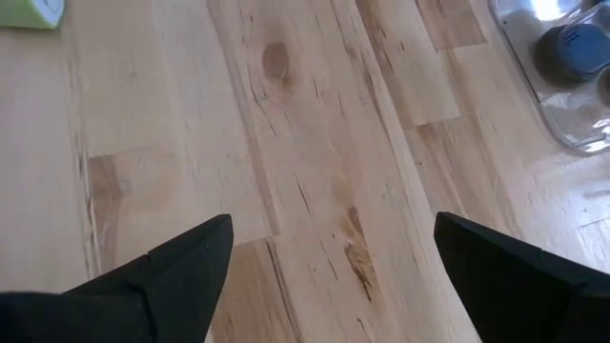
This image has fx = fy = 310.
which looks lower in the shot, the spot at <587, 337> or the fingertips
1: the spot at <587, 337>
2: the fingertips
1
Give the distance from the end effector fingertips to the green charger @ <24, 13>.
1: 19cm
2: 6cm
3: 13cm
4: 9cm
1
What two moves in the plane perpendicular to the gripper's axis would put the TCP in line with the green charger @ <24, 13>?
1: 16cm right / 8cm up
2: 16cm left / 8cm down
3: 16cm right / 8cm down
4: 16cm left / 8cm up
4
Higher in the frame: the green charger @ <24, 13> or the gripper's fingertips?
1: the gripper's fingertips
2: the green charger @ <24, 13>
2
